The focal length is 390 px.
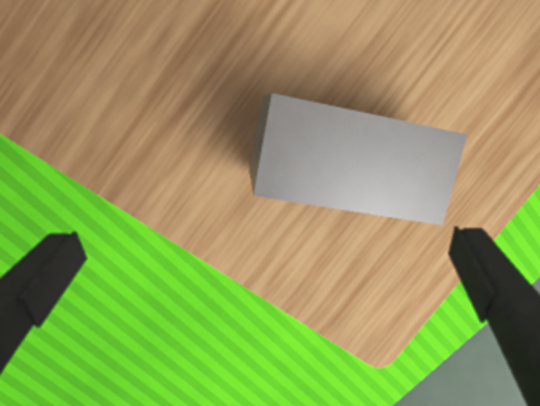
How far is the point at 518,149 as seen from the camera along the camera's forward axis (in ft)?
0.926

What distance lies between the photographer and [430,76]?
263 mm

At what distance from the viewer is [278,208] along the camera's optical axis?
27.9 centimetres

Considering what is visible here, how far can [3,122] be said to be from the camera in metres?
0.251

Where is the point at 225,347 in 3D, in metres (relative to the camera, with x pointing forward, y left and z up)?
(0.305, 0.032, -0.110)

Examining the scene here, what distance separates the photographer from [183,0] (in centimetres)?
24.0

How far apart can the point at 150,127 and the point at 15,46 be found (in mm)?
88

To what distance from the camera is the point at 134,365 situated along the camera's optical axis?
302 mm

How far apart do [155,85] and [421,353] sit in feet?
0.964

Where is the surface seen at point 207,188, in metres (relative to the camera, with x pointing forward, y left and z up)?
(0.271, 0.042, 0.011)

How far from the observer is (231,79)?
254mm

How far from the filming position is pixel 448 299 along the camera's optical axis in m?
0.311
